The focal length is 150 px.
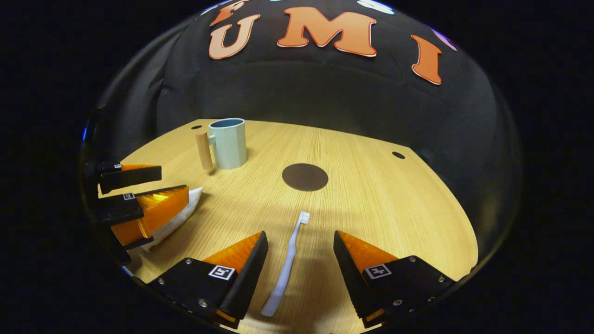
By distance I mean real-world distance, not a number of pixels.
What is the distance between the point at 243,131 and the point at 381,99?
483 mm

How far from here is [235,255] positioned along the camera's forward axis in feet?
0.302

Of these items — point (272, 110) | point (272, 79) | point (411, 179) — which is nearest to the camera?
point (411, 179)

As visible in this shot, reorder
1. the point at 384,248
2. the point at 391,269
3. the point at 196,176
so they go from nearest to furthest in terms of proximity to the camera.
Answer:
1. the point at 391,269
2. the point at 384,248
3. the point at 196,176

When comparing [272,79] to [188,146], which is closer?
[188,146]

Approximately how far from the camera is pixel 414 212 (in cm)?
21.1

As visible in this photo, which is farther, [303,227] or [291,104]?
[291,104]

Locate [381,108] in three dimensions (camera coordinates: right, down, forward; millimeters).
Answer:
(307, -264, 439)

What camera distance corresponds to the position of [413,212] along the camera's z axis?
8.33 inches

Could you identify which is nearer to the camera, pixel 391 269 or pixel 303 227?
pixel 391 269

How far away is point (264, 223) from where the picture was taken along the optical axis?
18.2 centimetres

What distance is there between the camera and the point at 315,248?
0.517 feet

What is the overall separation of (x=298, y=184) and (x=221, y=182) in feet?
0.461

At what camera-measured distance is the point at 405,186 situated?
0.281 meters

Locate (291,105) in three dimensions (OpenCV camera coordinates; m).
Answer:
(-0.028, -0.289, 0.523)

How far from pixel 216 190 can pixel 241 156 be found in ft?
0.322

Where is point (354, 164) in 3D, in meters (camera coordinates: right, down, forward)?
(0.135, -0.020, 0.341)

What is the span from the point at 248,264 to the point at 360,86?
585 millimetres

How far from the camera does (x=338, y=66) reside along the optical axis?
37.2 centimetres

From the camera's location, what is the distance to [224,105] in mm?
565

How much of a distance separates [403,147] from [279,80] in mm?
590

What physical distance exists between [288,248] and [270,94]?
0.578 meters

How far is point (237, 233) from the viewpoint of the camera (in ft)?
0.536
